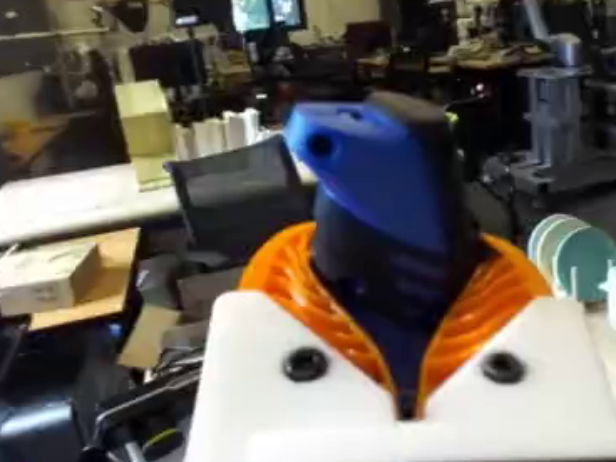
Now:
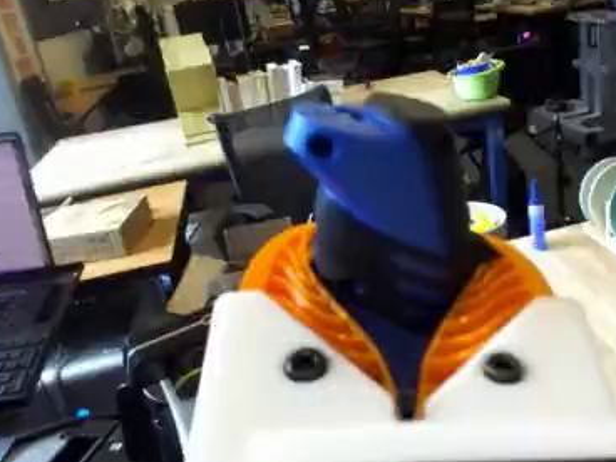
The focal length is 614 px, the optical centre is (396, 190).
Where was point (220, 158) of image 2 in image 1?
[174, 204]
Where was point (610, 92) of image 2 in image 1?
[559, 145]
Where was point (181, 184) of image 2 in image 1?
[134, 232]
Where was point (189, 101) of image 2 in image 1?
[143, 147]
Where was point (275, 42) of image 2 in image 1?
[232, 89]
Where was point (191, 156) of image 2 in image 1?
[145, 202]
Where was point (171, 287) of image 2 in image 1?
[121, 338]
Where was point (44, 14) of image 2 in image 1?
out of view
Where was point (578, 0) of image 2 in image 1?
[527, 57]
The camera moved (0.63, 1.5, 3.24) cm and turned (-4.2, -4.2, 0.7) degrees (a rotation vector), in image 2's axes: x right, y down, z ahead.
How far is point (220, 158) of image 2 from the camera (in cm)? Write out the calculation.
Same point in image 1: (174, 204)
Lens distortion: small
With the camera's turn undone = (174, 204) rotated by (4.2, 4.2, -0.7) degrees = (223, 162)
Shift in y = 162 - 158 = 4 px, too small to triangulate
Depth by eye ~ 228.4 cm
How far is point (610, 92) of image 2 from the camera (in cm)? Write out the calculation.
Same point in image 1: (559, 145)
Lens distortion: small
With the camera's turn undone = (559, 145) rotated by (4.2, 4.2, -0.7) degrees = (609, 96)
Shift in y = 96 - 92 = 4 px, too small to triangulate
Depth by eye ~ 442.4 cm
